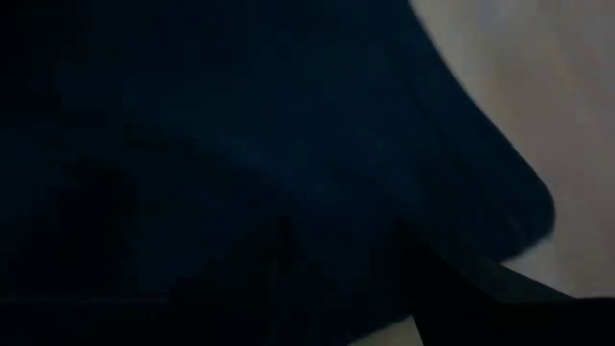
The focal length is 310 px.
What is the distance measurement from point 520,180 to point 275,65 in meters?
0.105

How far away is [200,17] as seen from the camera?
0.427ft

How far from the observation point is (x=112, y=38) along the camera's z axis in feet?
0.412

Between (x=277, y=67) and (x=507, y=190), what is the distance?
0.101 m

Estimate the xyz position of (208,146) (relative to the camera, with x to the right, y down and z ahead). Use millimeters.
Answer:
(-38, -10, 116)

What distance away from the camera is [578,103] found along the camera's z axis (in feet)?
0.418

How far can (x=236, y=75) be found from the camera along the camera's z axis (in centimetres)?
12.4

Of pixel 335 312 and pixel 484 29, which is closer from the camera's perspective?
pixel 335 312

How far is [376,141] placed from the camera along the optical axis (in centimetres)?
11.9

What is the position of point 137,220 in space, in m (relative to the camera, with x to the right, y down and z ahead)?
(-0.060, 0.016, 0.109)

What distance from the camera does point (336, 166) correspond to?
0.116 metres

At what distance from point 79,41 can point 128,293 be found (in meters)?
0.101

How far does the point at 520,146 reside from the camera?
4.75 inches

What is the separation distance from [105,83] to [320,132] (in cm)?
8.6

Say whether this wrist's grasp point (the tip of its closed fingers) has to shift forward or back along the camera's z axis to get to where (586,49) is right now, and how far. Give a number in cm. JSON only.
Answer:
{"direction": "forward", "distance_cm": 2.6}

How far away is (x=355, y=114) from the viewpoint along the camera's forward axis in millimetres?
122

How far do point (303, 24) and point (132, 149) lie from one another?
8.5 cm

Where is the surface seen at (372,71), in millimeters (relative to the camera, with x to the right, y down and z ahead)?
(26, -42, 127)

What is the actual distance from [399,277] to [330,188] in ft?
0.127

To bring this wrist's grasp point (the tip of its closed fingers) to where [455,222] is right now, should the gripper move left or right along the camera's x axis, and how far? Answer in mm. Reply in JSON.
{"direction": "right", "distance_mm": 42}

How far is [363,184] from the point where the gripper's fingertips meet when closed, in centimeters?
1.9

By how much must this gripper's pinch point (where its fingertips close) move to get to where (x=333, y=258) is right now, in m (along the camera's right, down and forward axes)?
(-0.002, 0.010, -0.001)

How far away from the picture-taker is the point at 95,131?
116 millimetres
